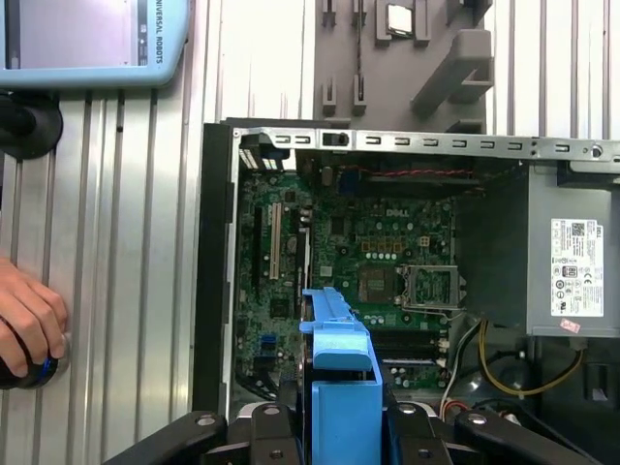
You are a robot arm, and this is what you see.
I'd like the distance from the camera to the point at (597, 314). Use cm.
30.2 centimetres

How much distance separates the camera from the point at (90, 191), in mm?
463 millimetres

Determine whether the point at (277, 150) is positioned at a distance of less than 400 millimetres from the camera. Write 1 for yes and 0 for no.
1

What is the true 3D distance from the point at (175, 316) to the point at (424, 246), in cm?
30.6 centimetres

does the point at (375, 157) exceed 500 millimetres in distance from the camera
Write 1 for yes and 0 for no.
0

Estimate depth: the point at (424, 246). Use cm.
44.2 centimetres

